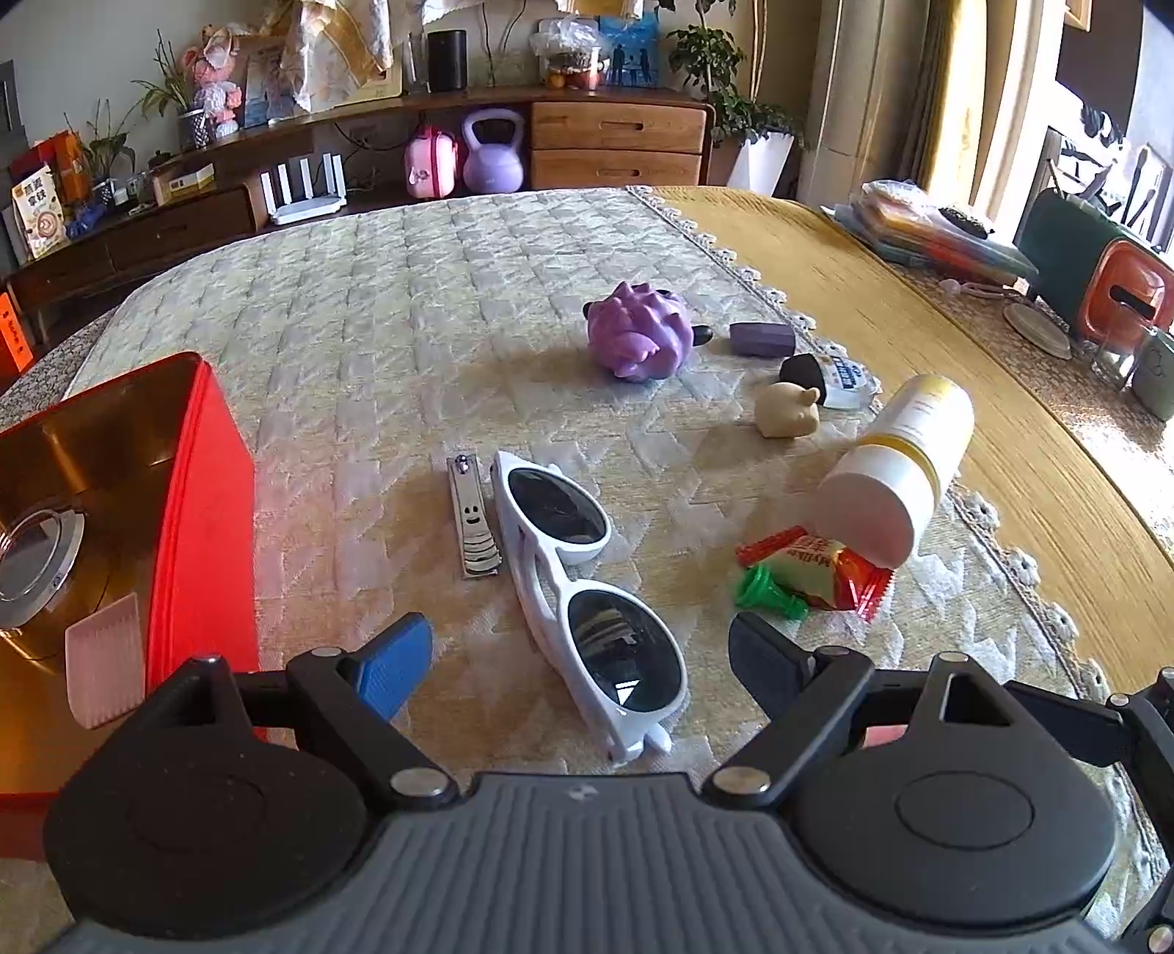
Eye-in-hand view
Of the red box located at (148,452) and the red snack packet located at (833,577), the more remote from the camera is the red box.
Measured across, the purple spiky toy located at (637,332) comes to 4.9 centimetres.
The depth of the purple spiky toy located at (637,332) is 24.3 centimetres.
